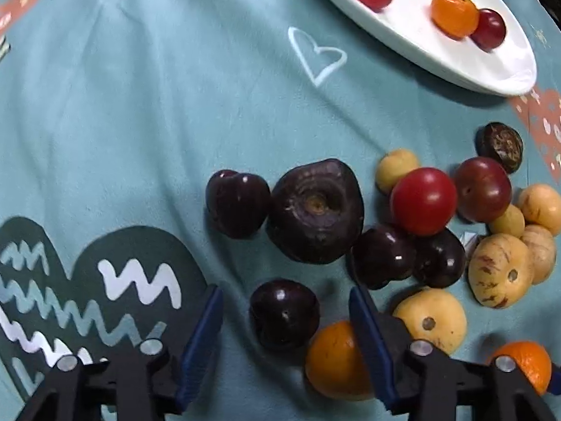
Question: width check, the dark plum vs 60 mm: is it wider
Answer: No

Question: Depth to the orange tomato, please.
Answer: 107 mm

